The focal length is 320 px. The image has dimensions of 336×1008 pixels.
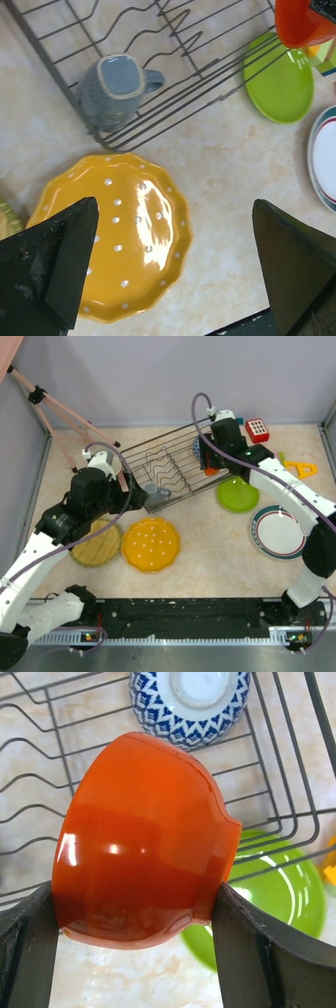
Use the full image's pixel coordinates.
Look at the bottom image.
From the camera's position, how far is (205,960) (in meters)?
0.323

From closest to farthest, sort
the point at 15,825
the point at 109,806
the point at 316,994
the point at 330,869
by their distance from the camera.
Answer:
1. the point at 316,994
2. the point at 109,806
3. the point at 330,869
4. the point at 15,825

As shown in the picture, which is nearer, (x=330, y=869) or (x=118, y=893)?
(x=118, y=893)

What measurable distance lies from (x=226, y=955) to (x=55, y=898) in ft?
0.217

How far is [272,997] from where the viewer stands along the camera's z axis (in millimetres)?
77

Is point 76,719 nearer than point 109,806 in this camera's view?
No

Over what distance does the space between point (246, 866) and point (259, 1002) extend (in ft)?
0.845

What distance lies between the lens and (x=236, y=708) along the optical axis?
0.291 metres

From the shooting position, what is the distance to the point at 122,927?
0.397 feet

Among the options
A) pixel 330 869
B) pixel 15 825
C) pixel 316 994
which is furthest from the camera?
pixel 15 825

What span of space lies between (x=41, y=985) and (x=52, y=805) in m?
0.265

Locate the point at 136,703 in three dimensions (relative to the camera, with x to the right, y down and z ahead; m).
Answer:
(-0.030, -0.127, 0.299)

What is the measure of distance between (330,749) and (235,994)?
0.656 feet

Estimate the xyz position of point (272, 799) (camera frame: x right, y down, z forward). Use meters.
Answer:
(0.109, -0.043, 0.346)

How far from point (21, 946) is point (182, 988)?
0.287m

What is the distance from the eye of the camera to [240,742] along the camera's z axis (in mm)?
350

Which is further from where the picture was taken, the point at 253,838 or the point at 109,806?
the point at 253,838

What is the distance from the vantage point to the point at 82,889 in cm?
11.4

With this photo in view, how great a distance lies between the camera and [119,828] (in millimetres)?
111

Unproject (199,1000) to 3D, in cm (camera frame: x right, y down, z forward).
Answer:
(3.3, 17.0, 33.8)

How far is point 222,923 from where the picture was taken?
0.404ft

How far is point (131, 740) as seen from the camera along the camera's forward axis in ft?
0.425

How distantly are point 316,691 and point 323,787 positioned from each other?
138mm
